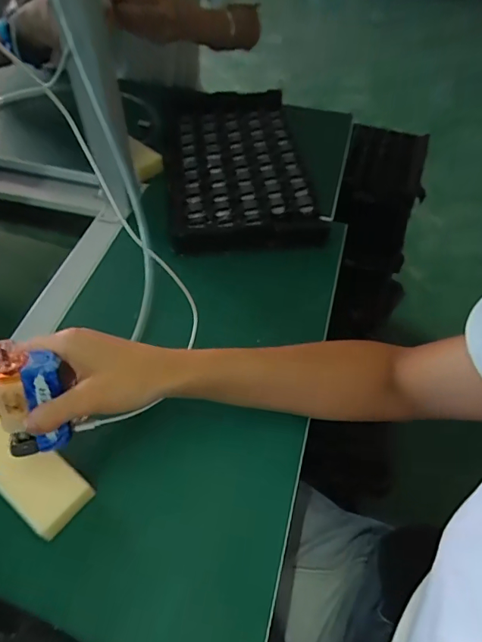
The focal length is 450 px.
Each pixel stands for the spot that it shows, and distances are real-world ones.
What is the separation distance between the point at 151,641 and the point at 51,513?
13.0cm

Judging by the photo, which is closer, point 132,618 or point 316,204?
point 132,618

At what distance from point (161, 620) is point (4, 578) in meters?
0.134

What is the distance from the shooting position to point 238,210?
1.990 feet

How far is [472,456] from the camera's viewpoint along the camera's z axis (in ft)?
2.147

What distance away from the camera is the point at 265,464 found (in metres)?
0.425

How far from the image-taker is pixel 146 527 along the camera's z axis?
40.2 centimetres

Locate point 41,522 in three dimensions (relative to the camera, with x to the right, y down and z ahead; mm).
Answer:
(-162, 163, 362)

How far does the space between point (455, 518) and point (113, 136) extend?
0.477 m

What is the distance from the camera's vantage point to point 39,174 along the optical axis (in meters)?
0.719

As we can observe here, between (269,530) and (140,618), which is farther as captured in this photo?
(269,530)

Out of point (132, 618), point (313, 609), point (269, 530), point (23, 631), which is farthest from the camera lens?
point (313, 609)

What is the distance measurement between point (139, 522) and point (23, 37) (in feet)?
2.265

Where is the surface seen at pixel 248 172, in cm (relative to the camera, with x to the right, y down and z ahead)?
(1.2, -21.4, 64.8)

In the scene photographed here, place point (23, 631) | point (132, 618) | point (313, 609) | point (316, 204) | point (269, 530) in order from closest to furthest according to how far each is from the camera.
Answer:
point (23, 631) < point (132, 618) < point (269, 530) < point (313, 609) < point (316, 204)

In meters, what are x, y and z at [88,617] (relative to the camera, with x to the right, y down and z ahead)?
(-0.124, 0.240, 0.362)

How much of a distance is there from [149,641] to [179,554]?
66 millimetres

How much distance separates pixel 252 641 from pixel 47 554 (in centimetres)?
18.6

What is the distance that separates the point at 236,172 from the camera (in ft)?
2.152

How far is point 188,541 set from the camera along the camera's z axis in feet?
1.315

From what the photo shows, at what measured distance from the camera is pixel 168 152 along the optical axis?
68.4 centimetres

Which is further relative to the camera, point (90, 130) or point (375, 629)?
point (90, 130)

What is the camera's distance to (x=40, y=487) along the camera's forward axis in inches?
14.87
